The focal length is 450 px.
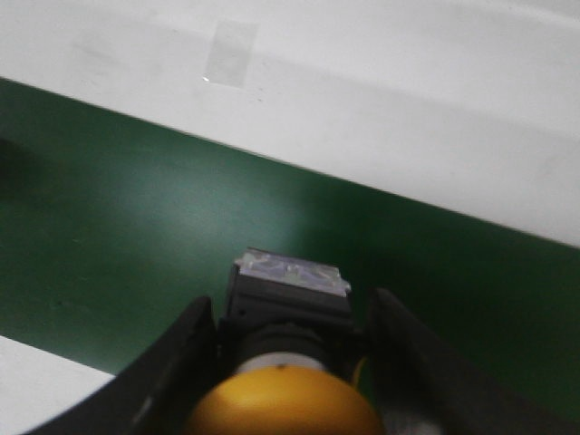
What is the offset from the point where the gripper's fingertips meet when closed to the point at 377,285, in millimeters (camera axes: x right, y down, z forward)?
(47, 11, 131)

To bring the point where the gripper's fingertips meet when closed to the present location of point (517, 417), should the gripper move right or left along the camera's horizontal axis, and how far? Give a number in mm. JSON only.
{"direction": "right", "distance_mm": 29}

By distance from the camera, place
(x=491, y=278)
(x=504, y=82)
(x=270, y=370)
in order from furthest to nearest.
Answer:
1. (x=504, y=82)
2. (x=491, y=278)
3. (x=270, y=370)

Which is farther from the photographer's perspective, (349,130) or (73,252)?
(349,130)

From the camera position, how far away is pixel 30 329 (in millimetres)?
273

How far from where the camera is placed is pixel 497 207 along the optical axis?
0.31 m

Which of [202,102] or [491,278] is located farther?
[202,102]

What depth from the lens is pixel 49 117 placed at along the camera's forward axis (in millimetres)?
272

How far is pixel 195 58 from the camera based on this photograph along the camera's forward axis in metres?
0.33

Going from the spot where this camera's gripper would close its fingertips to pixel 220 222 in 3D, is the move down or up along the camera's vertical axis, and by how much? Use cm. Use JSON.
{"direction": "up", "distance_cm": 2.3}

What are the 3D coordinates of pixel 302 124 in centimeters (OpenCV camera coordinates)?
(1.1, -6.0, 32.3)

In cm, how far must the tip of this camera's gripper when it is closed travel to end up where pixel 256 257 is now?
2.4

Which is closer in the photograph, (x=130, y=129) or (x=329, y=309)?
(x=329, y=309)

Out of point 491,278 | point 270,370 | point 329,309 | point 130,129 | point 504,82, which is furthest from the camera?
point 504,82

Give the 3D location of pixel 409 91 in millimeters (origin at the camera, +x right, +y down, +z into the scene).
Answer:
(86, -81, 317)

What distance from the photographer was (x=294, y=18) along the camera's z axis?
1.073 feet

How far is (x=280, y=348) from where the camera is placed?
93 mm

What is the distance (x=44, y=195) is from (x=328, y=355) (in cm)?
23.9

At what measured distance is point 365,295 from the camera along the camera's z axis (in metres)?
0.25

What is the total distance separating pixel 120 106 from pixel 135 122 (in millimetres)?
84

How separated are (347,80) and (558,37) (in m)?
0.15

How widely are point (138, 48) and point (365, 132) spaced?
18.1 centimetres

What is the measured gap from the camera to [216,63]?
1.085 ft

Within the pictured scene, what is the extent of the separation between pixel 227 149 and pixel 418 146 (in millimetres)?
140

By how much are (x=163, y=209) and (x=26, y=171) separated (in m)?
0.09

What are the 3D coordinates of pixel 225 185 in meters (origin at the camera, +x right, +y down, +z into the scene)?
(-0.036, -0.013, 0.259)

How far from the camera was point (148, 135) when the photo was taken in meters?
0.26
